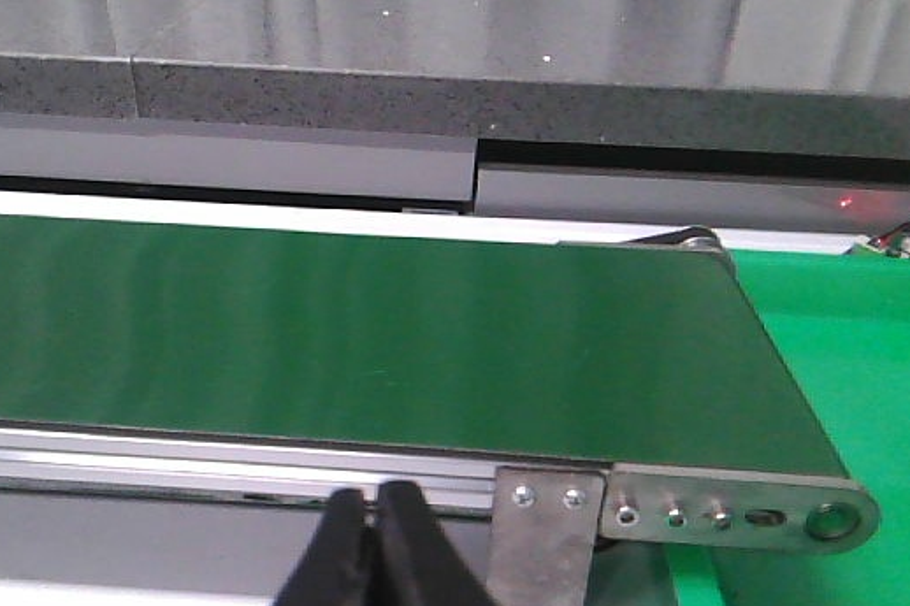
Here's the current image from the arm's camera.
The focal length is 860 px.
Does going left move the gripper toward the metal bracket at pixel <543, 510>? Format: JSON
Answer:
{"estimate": false}
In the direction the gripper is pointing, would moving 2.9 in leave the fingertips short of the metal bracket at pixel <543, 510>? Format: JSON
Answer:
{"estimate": true}
